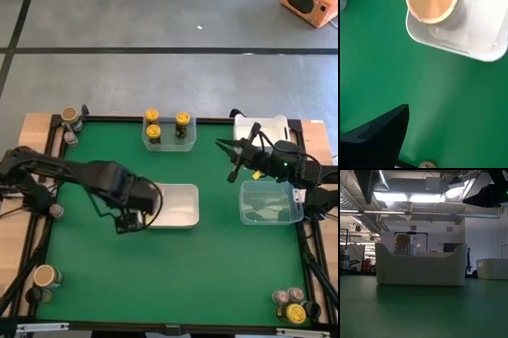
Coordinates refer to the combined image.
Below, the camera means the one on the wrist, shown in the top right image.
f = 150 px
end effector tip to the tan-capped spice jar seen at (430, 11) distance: 4.5 in
